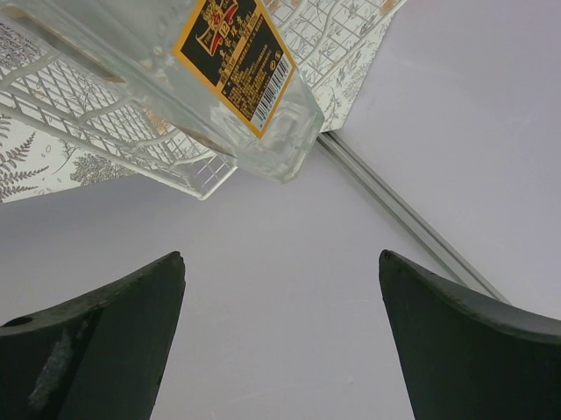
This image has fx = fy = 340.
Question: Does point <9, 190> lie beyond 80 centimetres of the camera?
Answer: No.

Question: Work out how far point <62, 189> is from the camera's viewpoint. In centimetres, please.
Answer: Roughly 37.9 centimetres.

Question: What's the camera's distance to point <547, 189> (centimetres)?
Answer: Roughly 40.8 centimetres.

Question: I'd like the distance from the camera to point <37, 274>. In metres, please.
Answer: Roughly 0.360 metres.

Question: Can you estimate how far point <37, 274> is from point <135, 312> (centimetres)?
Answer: Roughly 34.2 centimetres.

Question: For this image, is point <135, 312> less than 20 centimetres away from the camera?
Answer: Yes.

